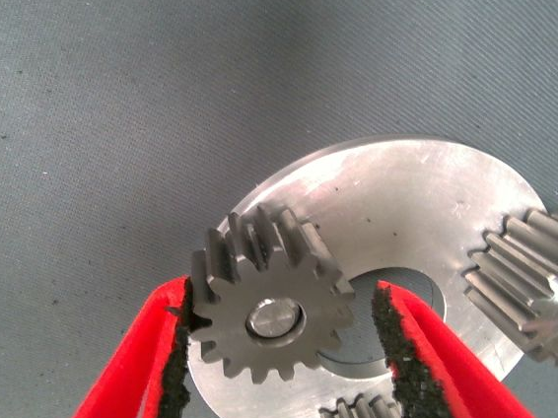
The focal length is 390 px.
Operator: Horizontal direction for moving the gear to the round silver plate at column 412, row 202? (left/right)
Robot: Right.
Operator: If someone slid the gear over to the round silver plate at column 412, row 202, would it travel up or down in the frame?
Robot: Up.
Operator: The gear narrower than 9cm?
Robot: Yes.
